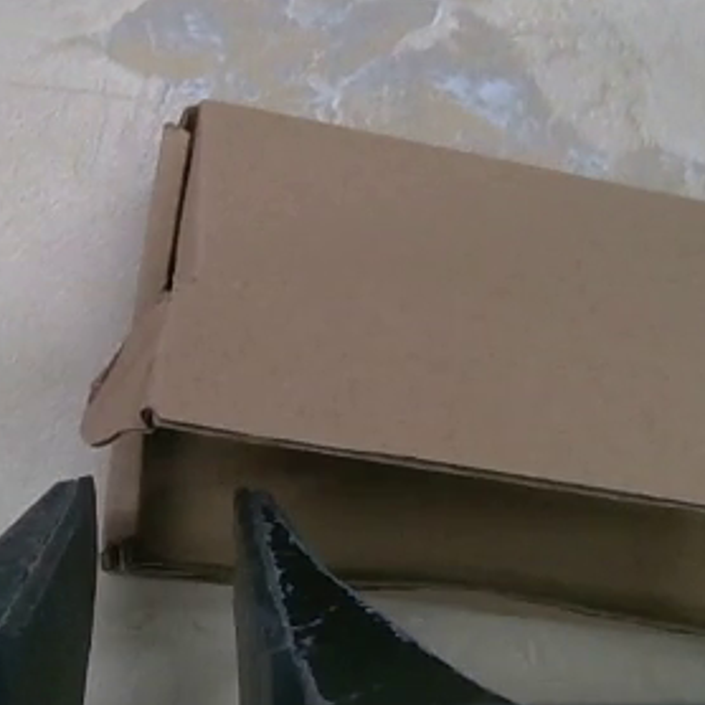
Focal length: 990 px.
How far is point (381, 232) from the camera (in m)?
0.151
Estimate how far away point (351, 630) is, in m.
0.093
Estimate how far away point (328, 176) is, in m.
0.169
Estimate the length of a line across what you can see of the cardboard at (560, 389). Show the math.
Actual span ≈ 8.2 cm
Edges: (533, 606), (588, 181)
Span in pixels = sqrt((588 - 533)^2 + (606 - 181)^2) = 429 px
